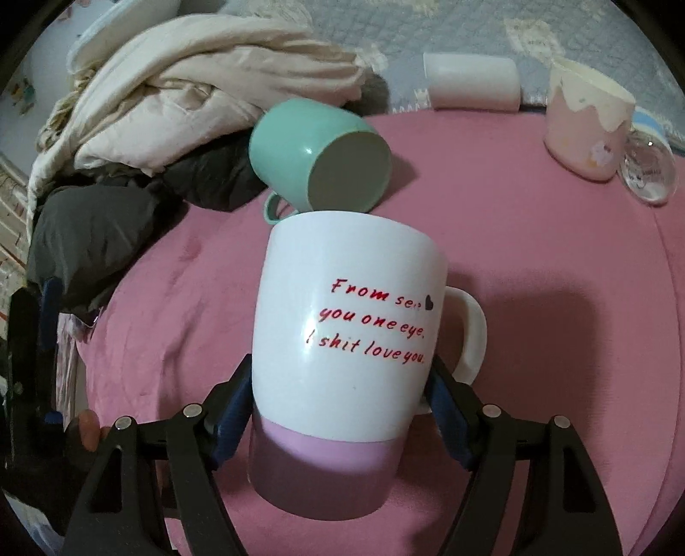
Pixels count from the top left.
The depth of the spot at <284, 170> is 164 mm.
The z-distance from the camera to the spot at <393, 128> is 258 mm.
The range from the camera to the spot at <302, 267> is 81 mm.
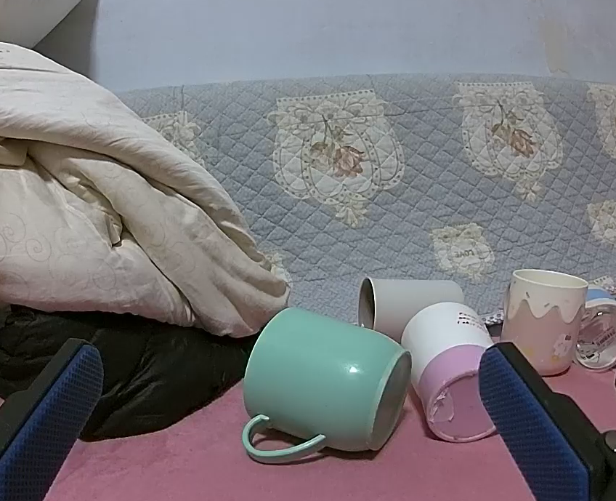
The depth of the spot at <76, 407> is 92 mm.
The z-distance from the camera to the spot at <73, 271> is 287 mm.
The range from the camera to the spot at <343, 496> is 236 mm.
